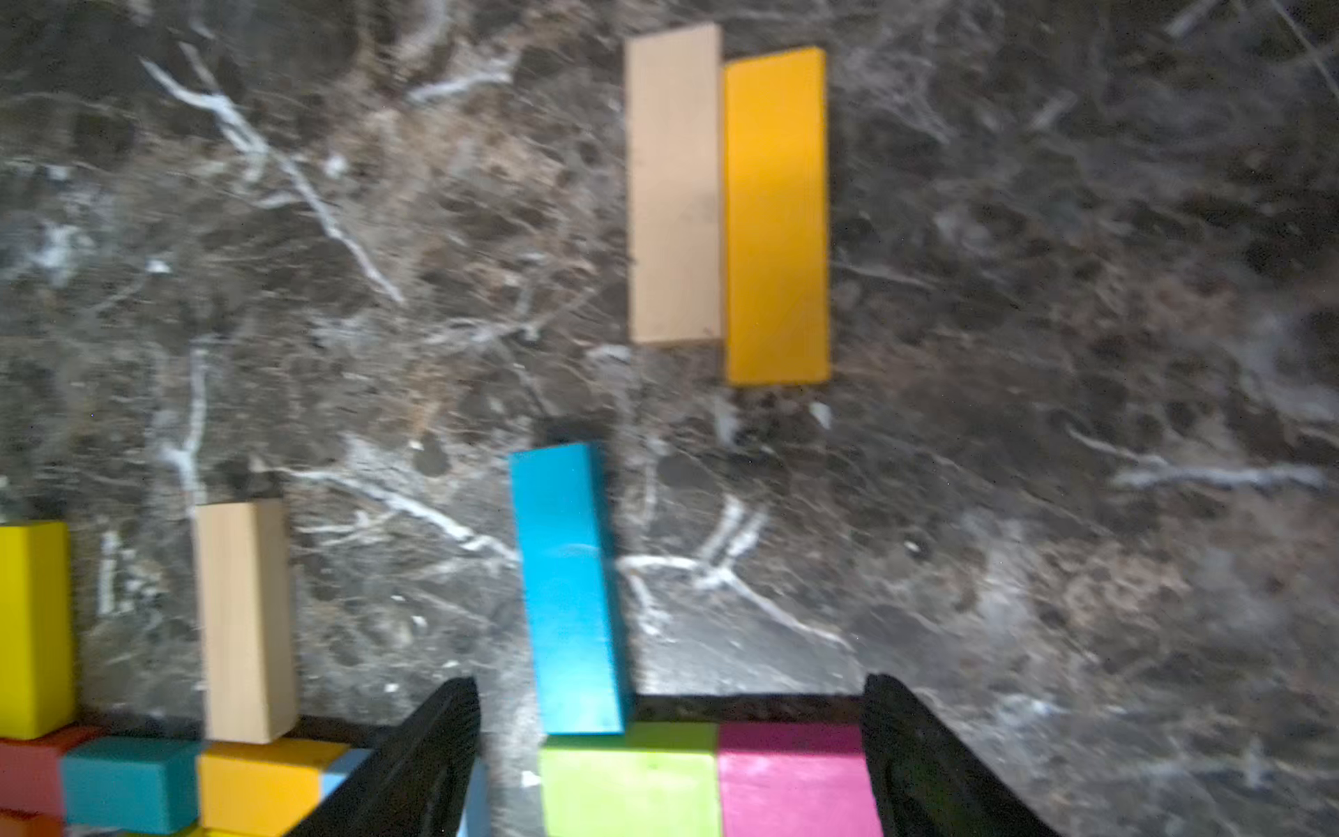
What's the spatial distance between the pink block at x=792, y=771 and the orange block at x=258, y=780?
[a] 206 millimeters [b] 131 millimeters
[a]
